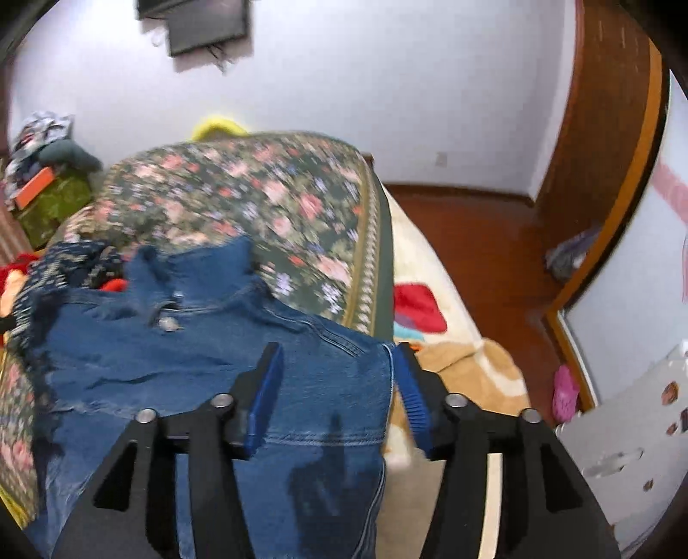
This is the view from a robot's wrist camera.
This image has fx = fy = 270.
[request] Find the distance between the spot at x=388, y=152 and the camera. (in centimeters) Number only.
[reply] 129.8
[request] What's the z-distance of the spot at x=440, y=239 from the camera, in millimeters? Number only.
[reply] 1201
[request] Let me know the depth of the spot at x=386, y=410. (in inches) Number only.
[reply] 8.2
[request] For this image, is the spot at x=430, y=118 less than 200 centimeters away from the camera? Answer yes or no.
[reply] yes
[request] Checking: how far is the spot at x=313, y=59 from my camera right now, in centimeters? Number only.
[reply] 87.5
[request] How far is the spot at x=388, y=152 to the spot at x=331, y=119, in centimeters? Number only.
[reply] 36.8
